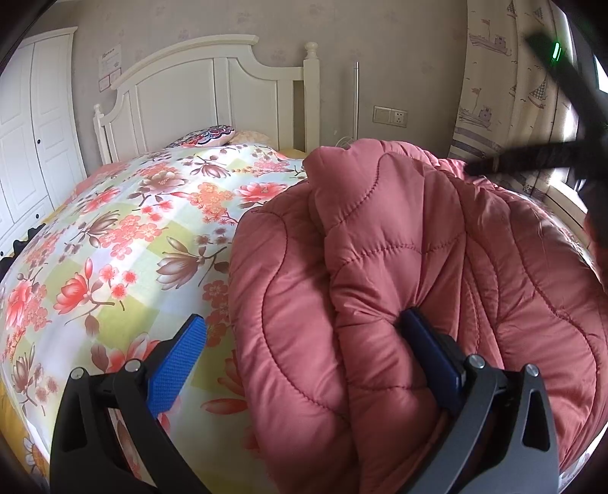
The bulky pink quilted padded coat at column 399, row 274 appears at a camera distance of 101mm.
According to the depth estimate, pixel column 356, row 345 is 87mm from the camera.
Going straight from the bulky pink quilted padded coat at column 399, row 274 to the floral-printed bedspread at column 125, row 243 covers 259mm.
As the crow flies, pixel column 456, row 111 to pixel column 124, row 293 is 1375mm.
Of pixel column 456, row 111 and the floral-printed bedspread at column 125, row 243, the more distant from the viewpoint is pixel column 456, row 111.
